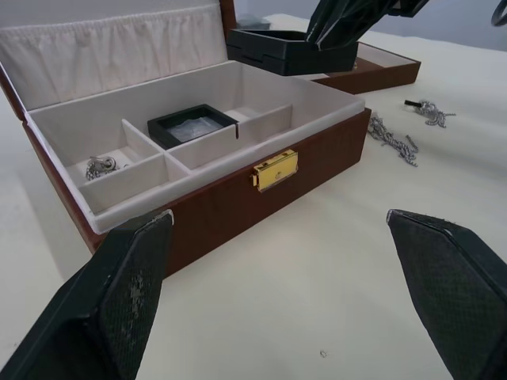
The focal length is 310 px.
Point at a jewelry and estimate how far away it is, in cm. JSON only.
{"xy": [99, 166], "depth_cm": 26.8}
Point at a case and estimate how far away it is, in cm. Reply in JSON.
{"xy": [90, 71], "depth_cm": 28.2}
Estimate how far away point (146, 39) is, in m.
0.30
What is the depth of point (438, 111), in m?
0.36
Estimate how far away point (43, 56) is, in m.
0.26
